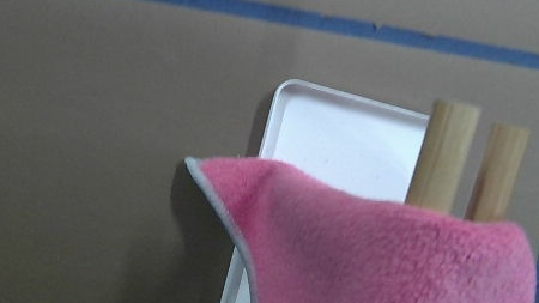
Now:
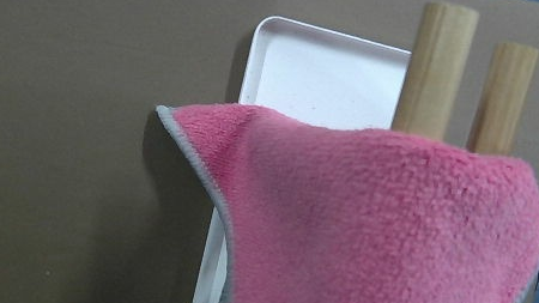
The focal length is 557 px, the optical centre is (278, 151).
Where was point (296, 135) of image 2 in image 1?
[318, 199]
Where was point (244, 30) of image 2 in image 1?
[266, 91]
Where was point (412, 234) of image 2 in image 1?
[424, 293]
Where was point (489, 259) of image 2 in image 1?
out of view
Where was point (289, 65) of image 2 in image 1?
[305, 122]
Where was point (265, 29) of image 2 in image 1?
[284, 90]
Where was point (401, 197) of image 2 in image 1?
[416, 262]
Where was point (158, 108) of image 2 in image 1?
[187, 160]
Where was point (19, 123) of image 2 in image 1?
[62, 172]
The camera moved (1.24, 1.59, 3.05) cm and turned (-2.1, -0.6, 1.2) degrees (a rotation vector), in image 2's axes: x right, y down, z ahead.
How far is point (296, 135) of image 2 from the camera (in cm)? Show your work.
In image 1: (318, 199)
Lens distortion: small
With the camera's turn undone = (318, 199) rotated by (2.1, 0.6, -1.2) degrees = (325, 178)
Shift in y = 178 − 135 = 43 px
Pixels from centre = 178 − 151 = 27 px
Depth = (focal length × move down − pixels from centre × move ahead) / shift = (557 × 1.59 − 27 × 3.05) / 43 = (885.63 − 82.35) / 43 = 803.28 / 43 = 18.7 cm
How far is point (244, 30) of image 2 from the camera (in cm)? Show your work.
In image 1: (266, 91)
Lens distortion: small
With the camera's turn undone = (266, 91) rotated by (2.1, 0.6, -1.2) degrees = (270, 70)
Shift in y = 70 − 30 = 40 px
Pixels from centre = 70 − 151 = -81 px
Depth = (focal length × move down − pixels from centre × move ahead) / shift = (557 × 1.59 − (-81) × 3.05) / 40 = (885.63 − (-247.05)) / 40 = 1132.68 / 40 = 28.3 cm
